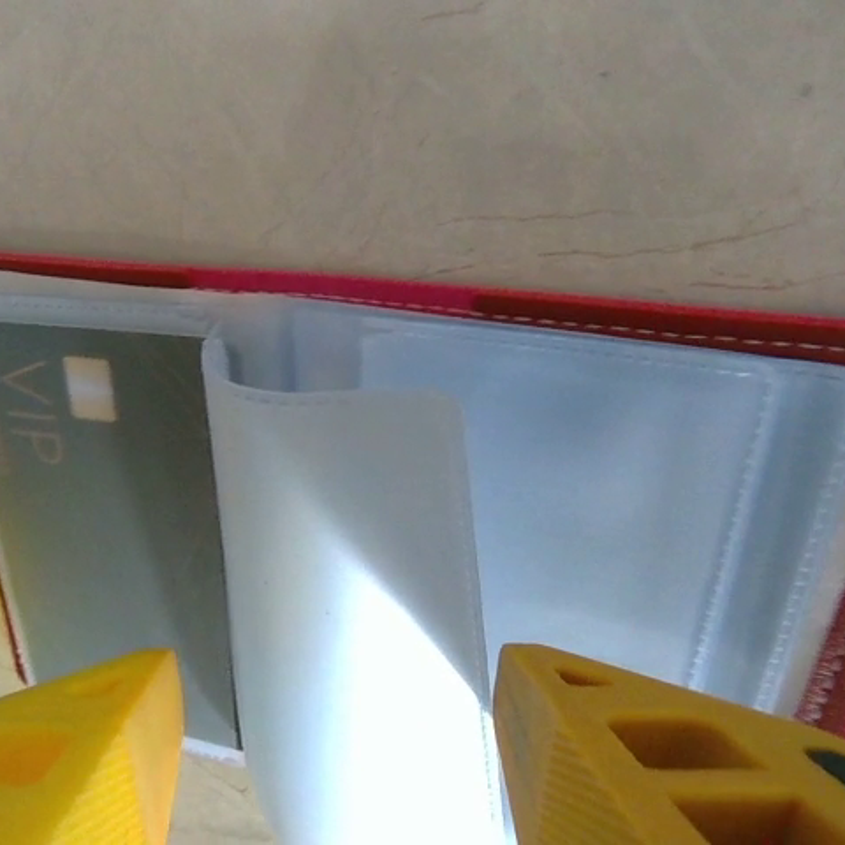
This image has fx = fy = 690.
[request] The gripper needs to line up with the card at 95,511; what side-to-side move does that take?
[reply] 43 millimeters left.
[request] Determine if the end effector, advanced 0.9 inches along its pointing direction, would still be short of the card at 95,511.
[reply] Yes.
